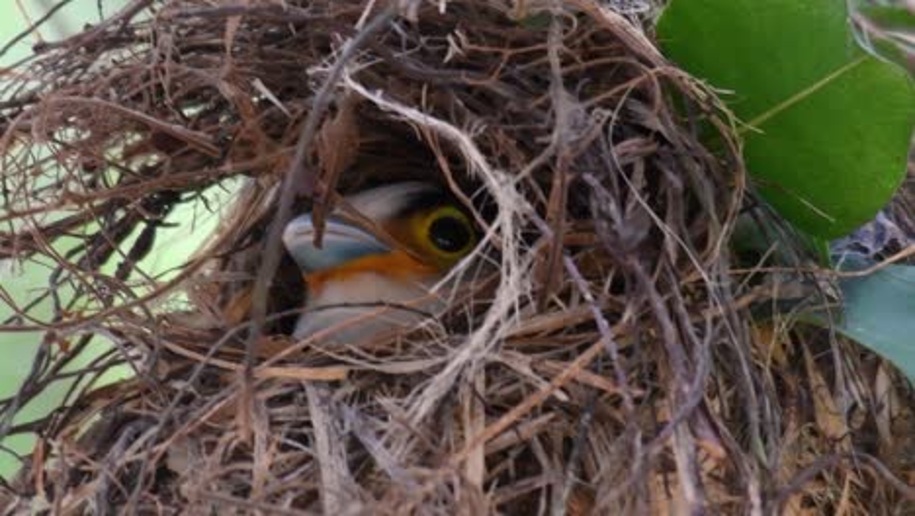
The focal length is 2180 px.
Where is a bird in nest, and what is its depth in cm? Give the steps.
Location: (378, 260)
Opposite edges: (294, 333), (464, 208)
Size in the image = sqrt((464 - 294)^2 + (333 - 208)^2) = 211 px
Actual size: about 3.7 cm
Distance = focal length * actual size / size in the image = 2180 * 3.7 / 211 = 38.2 cm
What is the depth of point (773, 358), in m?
0.341
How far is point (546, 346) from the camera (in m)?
0.332
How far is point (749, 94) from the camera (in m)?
0.333
